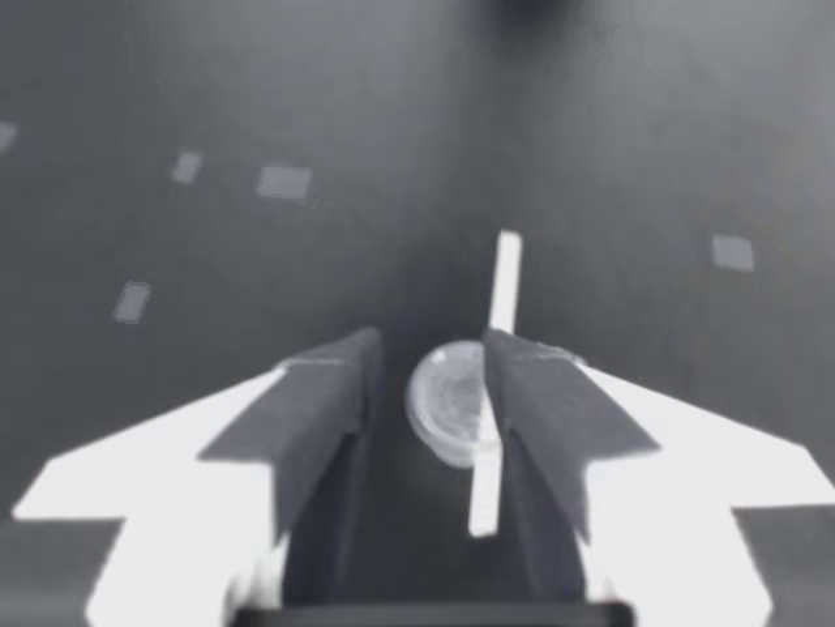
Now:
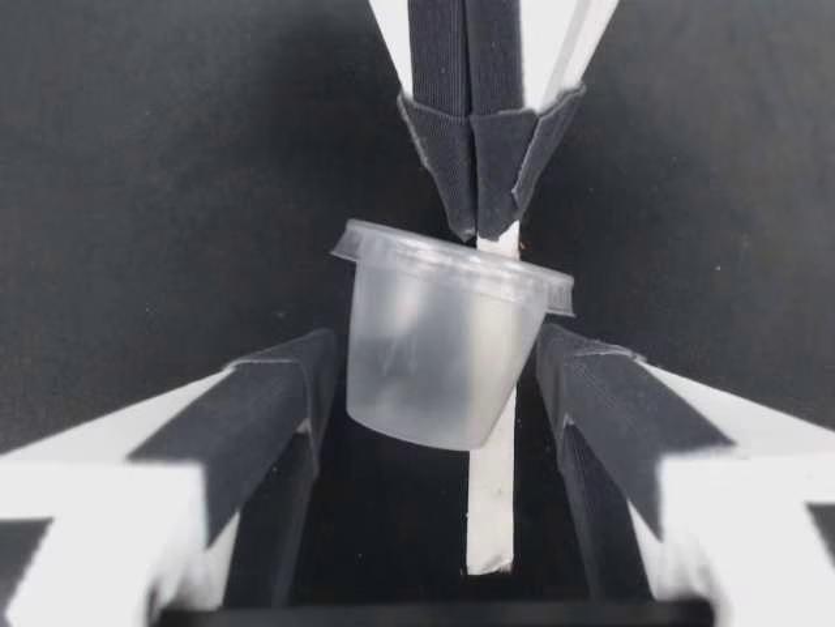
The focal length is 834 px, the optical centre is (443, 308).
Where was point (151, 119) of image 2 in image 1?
[322, 298]
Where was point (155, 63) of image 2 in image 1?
[327, 272]
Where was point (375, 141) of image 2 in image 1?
[437, 320]
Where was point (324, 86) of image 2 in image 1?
[412, 291]
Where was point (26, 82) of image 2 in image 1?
[259, 274]
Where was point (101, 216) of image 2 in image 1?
[293, 342]
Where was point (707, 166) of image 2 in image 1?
[608, 349]
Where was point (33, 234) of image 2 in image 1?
[257, 347]
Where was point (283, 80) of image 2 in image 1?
[392, 286]
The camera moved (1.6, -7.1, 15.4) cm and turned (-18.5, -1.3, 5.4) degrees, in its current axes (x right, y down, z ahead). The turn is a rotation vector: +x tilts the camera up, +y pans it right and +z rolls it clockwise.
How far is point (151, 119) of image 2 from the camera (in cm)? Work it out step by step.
Match in image 1: (322, 298)
Lens distortion: small
Without the rotation = (322, 298) rotated by (18.5, 1.3, -5.4) degrees = (321, 30)
Shift in x = 321 − 151 = 170 px
Pixels from centre = 321 − 443 = -122 px
Depth = (focal length × move right − pixels from centre × move ahead) / shift = (834 × 1.6 − (-122) × 15.4) / 170 = (1334.4 − (-1878.8)) / 170 = 3213.2 / 170 = 18.9 cm
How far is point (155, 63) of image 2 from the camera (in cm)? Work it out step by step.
Match in image 1: (327, 272)
Lens distortion: small
Without the rotation = (327, 272) rotated by (18.5, 1.3, -5.4) degrees = (323, 1)
Shift in x = 323 − 155 = 168 px
Pixels from centre = 323 − 443 = -120 px
Depth = (focal length × move right − pixels from centre × move ahead) / shift = (834 × 1.6 − (-120) × 15.4) / 168 = (1334.4 − (-1848)) / 168 = 3182.4 / 168 = 18.9 cm
